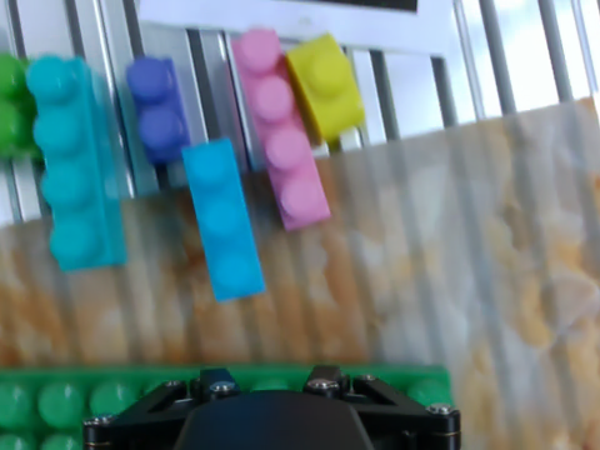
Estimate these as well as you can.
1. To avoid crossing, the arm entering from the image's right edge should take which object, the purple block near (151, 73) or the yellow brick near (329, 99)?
The yellow brick
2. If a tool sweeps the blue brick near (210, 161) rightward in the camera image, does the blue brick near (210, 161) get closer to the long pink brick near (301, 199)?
Yes
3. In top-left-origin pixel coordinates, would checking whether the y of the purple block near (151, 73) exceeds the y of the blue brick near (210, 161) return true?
No
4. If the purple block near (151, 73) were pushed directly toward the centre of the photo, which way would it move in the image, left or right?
Right
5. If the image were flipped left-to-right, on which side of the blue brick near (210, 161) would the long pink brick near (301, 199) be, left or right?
Left
